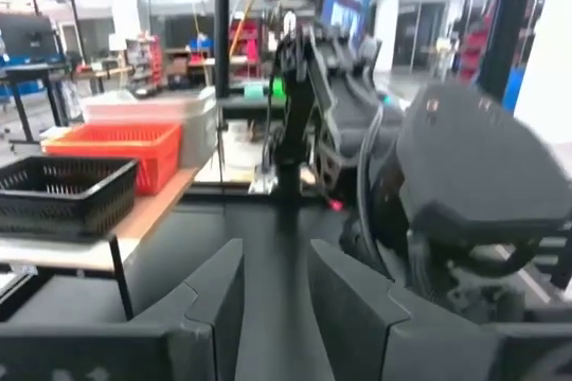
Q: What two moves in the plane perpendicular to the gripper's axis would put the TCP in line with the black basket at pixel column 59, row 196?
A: left: 17.9 cm / down: 5.2 cm
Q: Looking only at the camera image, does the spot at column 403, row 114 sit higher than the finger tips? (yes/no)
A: yes
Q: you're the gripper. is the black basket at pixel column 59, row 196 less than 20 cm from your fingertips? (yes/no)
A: no
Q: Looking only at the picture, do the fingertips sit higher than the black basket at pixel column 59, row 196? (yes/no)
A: no
